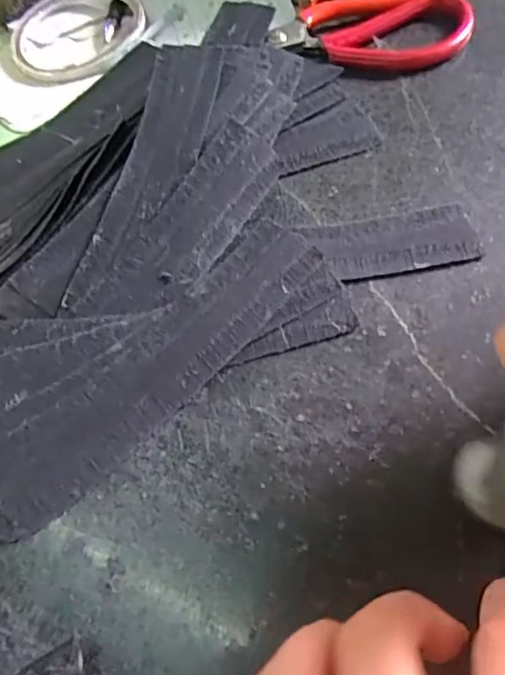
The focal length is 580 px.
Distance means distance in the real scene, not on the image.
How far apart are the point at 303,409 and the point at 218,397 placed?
34mm

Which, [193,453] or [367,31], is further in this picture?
[367,31]

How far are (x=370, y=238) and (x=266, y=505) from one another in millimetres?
130

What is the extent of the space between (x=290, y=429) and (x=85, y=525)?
0.082 meters

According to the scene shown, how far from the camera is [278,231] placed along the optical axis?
0.848 feet

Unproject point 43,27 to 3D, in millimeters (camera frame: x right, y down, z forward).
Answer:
(-145, -215, 402)

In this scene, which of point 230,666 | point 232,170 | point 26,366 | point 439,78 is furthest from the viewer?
point 439,78

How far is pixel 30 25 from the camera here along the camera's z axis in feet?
1.319

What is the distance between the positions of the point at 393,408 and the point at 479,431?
0.033 meters

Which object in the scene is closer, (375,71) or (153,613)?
(153,613)

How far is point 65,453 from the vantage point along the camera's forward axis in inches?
8.56

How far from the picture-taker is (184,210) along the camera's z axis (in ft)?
0.845

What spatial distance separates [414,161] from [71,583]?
243 millimetres

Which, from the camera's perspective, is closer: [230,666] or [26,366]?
[230,666]

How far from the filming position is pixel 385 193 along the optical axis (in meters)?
0.281

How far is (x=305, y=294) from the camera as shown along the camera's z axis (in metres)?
0.248

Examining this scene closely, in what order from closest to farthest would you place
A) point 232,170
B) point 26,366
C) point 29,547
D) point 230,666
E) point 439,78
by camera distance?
point 230,666 < point 29,547 < point 26,366 < point 232,170 < point 439,78

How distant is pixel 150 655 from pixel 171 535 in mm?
37

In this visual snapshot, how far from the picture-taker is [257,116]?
29.2 cm

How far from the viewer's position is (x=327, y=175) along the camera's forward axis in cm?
29.0

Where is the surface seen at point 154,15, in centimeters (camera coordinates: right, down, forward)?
(-6.9, -22.5, 40.4)

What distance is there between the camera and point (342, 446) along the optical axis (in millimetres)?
219

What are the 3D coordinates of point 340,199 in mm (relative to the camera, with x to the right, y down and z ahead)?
(43, -68, 282)
